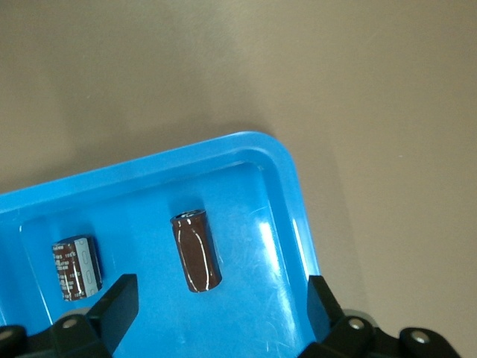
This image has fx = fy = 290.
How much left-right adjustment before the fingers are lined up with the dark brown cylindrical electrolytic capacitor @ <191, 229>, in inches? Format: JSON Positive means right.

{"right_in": -1.1}

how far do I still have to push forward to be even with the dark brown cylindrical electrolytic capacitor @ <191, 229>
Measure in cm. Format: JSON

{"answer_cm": 6.3}

